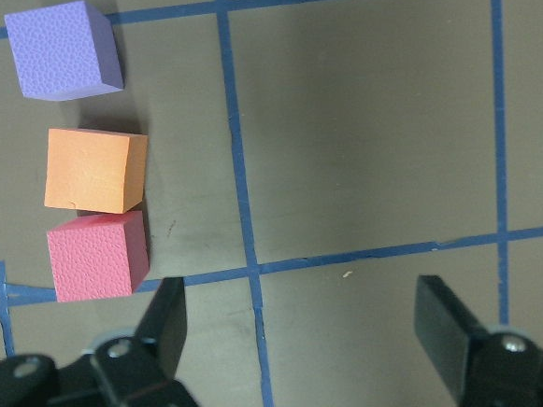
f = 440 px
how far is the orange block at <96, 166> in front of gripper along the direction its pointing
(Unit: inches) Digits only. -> 7.1
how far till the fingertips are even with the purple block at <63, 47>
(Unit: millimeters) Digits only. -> 172
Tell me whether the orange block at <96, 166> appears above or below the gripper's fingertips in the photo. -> above
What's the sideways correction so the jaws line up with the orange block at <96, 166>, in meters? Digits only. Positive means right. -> -0.148
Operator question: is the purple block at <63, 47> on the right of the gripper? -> no
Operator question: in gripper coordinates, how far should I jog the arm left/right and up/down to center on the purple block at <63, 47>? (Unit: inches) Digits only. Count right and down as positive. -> [-6.4, -4.0]
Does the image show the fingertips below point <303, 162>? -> yes
